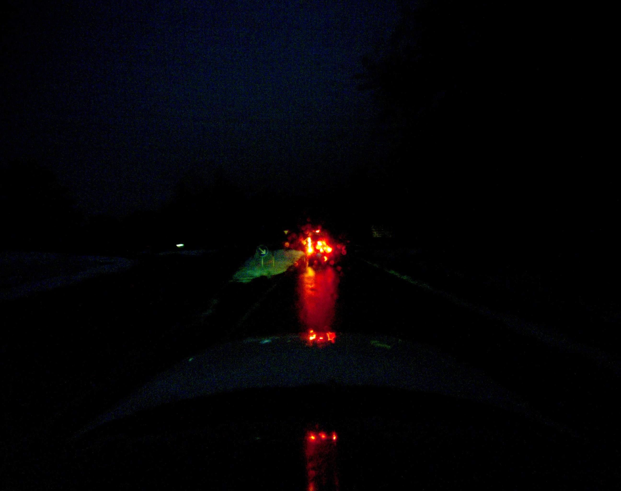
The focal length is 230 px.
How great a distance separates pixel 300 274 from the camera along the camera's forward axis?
35.3 ft

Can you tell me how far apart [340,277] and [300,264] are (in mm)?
6048

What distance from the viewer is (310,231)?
28.4 meters

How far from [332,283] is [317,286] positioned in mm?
866

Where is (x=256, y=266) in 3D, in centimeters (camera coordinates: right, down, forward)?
(-304, 116, 1210)

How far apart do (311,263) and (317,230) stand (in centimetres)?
1273

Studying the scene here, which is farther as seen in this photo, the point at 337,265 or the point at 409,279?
the point at 337,265

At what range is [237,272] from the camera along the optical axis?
37.4 ft

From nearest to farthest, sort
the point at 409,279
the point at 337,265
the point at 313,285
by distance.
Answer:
the point at 313,285 < the point at 409,279 < the point at 337,265

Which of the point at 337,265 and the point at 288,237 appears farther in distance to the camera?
the point at 288,237

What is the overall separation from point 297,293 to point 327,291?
3.13ft

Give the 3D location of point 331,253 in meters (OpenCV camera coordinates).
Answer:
(1.15, 0.66, 15.90)

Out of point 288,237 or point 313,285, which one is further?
point 288,237

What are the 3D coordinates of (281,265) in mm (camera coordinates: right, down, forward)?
(-1949, 1191, 13416)

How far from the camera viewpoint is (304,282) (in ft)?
28.9

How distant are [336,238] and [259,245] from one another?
59.0 meters

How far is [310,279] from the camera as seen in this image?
977cm

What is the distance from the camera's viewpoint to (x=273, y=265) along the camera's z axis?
12.9m

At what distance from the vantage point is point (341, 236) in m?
70.5

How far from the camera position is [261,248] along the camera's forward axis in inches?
470

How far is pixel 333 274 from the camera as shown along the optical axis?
10.9m

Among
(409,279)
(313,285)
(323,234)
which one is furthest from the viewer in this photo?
(323,234)

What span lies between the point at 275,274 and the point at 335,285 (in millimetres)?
4195
